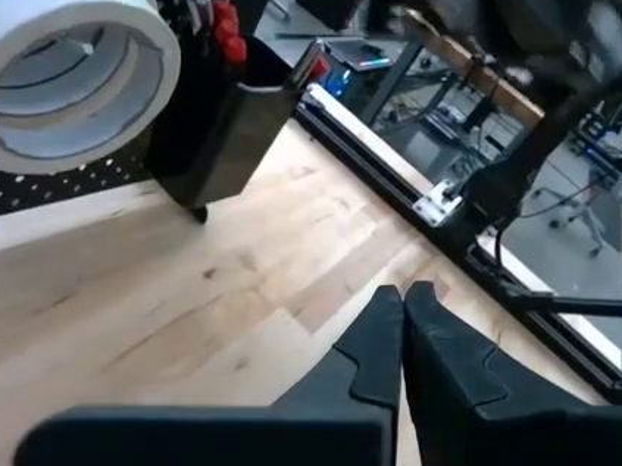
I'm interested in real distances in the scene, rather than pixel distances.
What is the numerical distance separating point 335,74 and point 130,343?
76.68 inches

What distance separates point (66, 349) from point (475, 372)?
0.377 m

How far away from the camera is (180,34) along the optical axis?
1.181 feet

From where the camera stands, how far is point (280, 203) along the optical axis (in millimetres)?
631

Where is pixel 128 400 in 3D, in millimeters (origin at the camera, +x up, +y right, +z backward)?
(-124, -134, -369)

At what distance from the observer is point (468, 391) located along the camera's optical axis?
0.198 feet

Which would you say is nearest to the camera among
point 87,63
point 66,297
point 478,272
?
point 87,63

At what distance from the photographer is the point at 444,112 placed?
11.398 feet

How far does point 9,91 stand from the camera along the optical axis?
0.215 meters

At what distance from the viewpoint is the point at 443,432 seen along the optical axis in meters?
0.071

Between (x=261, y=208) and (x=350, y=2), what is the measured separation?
154.90 inches

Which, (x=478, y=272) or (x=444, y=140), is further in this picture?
(x=444, y=140)

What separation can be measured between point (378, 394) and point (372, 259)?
586mm

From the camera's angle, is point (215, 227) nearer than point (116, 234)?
No

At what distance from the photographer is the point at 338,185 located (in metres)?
0.734

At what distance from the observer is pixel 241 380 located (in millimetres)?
423

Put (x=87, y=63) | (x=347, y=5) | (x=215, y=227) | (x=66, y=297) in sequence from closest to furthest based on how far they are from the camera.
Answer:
(x=87, y=63) → (x=66, y=297) → (x=215, y=227) → (x=347, y=5)

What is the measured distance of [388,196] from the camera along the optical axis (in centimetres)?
76.9

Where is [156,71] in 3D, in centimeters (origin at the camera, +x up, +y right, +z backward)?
(8.0, -7.6, -24.3)

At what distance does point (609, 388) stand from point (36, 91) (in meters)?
0.781

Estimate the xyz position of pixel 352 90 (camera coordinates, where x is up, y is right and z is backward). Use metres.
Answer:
(0.667, 0.197, -2.213)

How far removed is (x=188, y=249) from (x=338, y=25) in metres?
4.081

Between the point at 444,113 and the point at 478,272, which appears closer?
the point at 478,272
